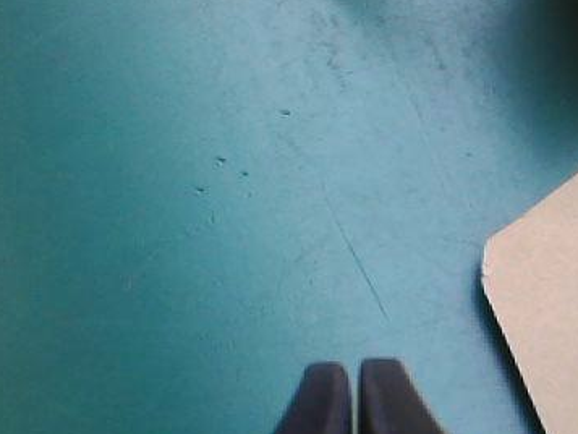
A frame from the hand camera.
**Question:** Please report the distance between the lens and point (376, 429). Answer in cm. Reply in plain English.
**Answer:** Point (376, 429) sits 9.4 cm from the camera.

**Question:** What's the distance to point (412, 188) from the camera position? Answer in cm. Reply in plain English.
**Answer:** Looking through the camera, point (412, 188) is about 28.5 cm away.

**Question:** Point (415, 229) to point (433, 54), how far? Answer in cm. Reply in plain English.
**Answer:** As the crow flies, point (415, 229) to point (433, 54) is 7.2 cm.

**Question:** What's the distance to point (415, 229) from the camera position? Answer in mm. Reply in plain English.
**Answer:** The camera sees point (415, 229) at a depth of 280 mm.

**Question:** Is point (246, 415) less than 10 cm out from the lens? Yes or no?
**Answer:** No.

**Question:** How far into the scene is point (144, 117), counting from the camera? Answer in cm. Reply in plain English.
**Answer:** The camera is separated from point (144, 117) by 30.4 cm.

